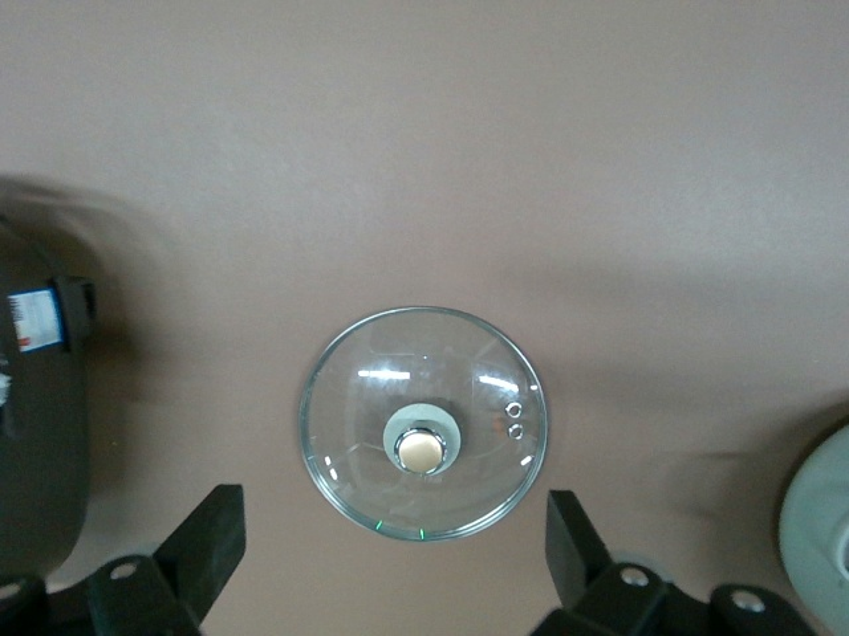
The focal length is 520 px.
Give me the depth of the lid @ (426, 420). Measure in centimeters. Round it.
46 centimeters
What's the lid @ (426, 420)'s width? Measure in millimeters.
239 millimeters
